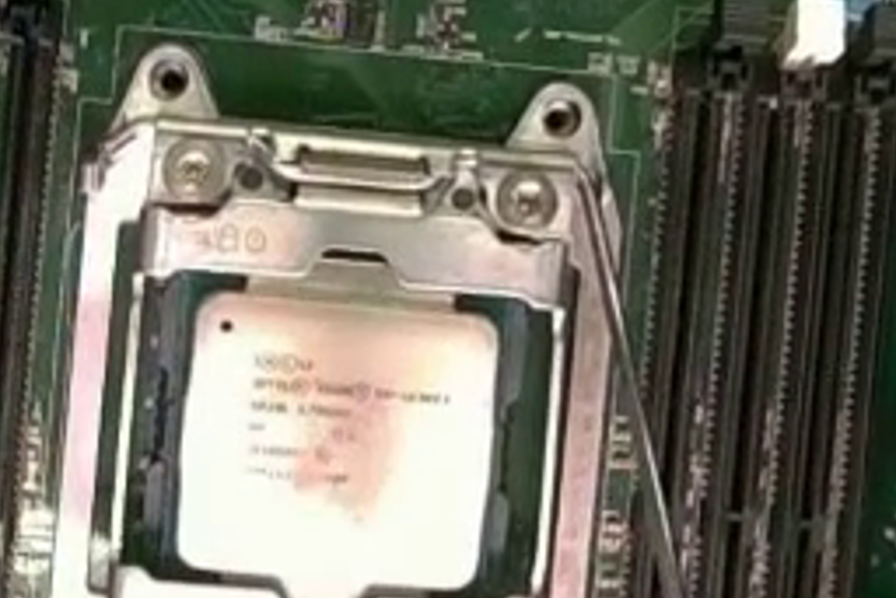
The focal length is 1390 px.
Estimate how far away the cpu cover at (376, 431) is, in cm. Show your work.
Real size: about 7.6 cm
Endpoints: (68, 403), (604, 452)
Size in the image = sqrt((604 - 68)^2 + (452 - 403)^2) = 538 px
Distance = focal length * real size / size in the image = 1390 * 7.6 / 538 = 19.6 cm
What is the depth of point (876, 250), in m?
0.194
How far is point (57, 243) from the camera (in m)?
0.195
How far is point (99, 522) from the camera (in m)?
0.194
